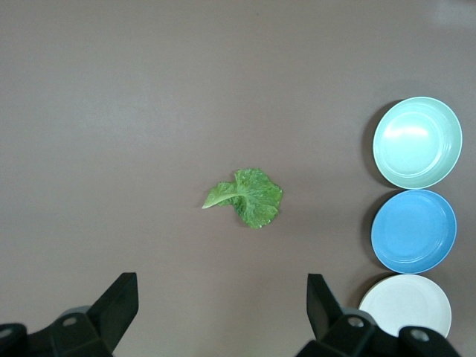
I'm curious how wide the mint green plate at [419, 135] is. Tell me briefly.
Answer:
To fit around the mint green plate at [419, 135], the fingers should spread 7.5 inches.
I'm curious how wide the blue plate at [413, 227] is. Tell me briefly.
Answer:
To fit around the blue plate at [413, 227], the fingers should spread 7.8 inches.
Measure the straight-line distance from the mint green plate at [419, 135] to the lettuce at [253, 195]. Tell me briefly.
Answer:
Between the mint green plate at [419, 135] and the lettuce at [253, 195], the distance is 15.3 inches.
